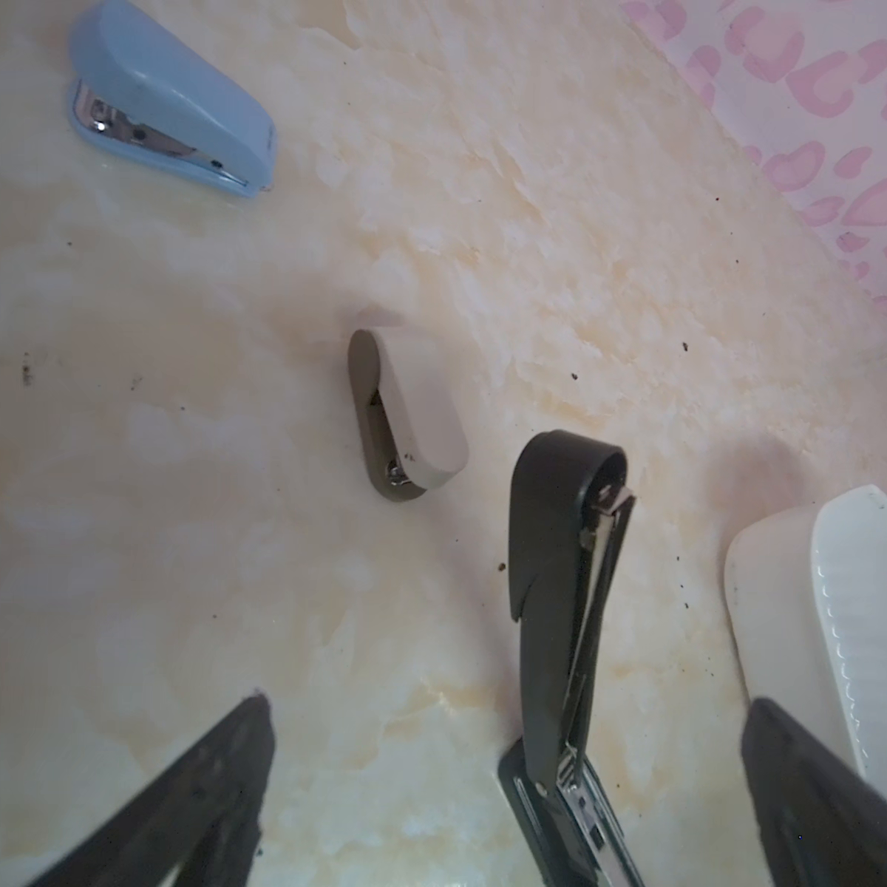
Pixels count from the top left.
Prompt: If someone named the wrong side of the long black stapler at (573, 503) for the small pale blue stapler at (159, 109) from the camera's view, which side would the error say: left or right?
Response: right

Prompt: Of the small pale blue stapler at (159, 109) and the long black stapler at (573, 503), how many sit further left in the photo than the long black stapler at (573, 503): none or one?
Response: one

